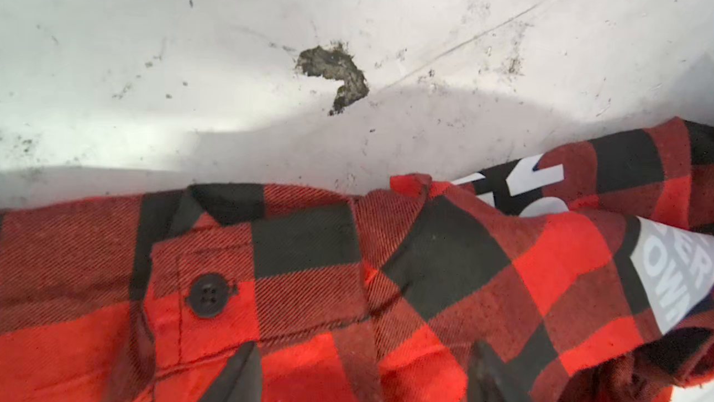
> If something struck the black button at (209, 293) on its right as seen in the photo, would the black button at (209, 293) move toward the middle or the edge of the frame? Answer in JSON.
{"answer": "the edge"}
> Swinging the camera to the right, is the black button at (209, 293) lost from view earlier or later than the middle of the current shot? Answer in JSON.
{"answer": "earlier"}
